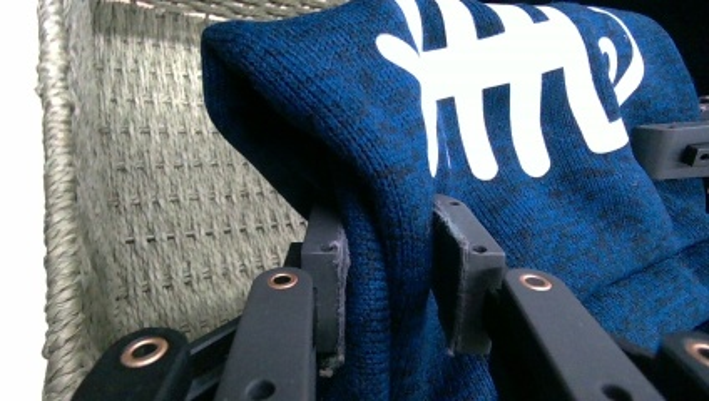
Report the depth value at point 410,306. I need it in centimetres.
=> ~8.6 cm
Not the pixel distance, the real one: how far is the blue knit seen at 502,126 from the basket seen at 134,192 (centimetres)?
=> ~20.4 cm
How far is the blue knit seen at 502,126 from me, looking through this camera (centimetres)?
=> ~13.4 cm
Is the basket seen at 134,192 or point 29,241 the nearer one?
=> Point 29,241
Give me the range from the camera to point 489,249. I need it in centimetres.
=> ~7.3 cm
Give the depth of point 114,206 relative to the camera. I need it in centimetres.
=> ~20.7 cm
